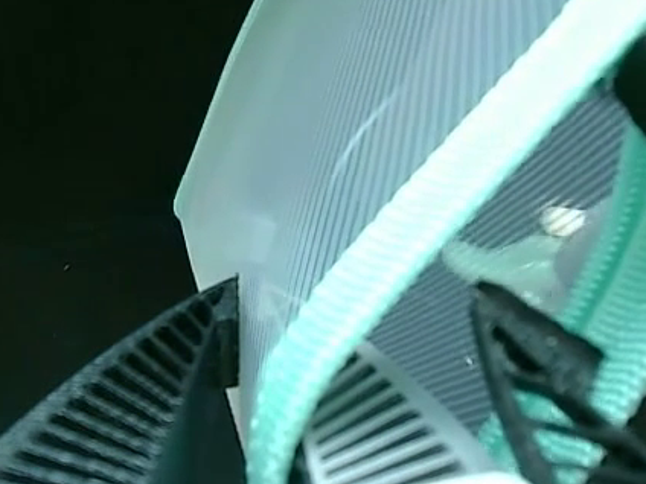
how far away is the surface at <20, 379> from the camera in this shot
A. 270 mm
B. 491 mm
A. 270 mm
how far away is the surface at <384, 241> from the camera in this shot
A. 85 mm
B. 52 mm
A. 85 mm
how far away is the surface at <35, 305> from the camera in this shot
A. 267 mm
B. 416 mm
A. 267 mm
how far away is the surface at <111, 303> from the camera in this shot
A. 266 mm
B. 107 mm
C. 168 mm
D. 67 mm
A. 266 mm
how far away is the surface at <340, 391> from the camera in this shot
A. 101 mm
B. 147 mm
A. 101 mm
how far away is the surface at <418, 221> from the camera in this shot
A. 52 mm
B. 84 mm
B. 84 mm
